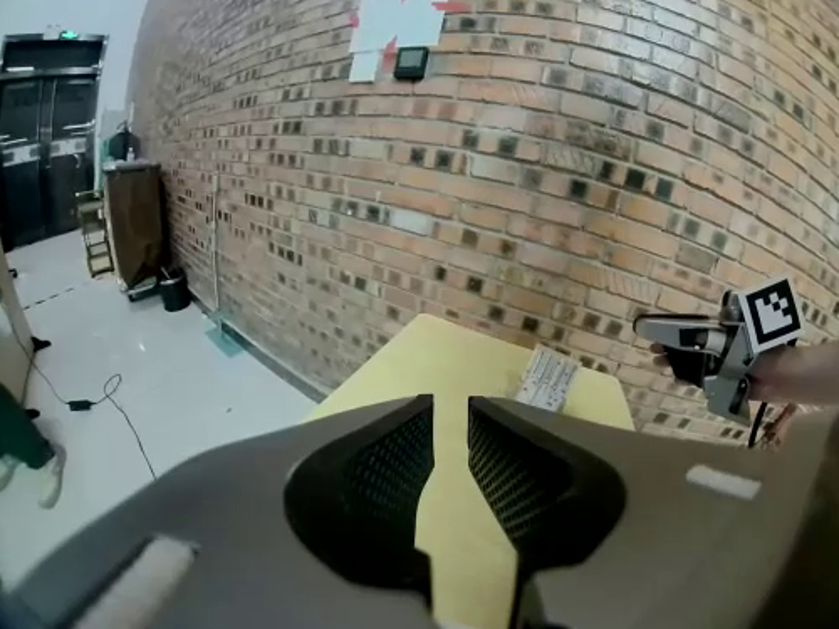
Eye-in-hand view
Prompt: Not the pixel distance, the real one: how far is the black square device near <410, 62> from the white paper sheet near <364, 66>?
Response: roughly 15.6 cm

